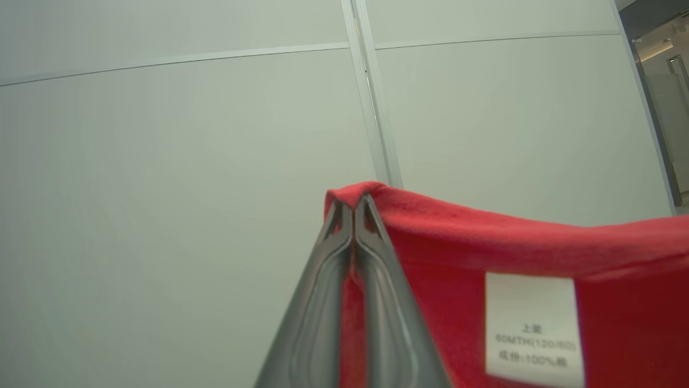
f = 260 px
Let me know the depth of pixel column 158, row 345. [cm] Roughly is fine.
About 59 centimeters from the camera.
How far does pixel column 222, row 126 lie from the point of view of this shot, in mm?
I'd say 708 millimeters.
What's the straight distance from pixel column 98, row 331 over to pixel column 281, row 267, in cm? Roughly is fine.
44 centimeters or so.
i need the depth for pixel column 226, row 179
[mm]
It's roughly 686 millimeters from the lens.
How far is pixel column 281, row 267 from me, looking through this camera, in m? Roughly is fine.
It's 0.66 meters away.
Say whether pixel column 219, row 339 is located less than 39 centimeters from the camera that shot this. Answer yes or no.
no
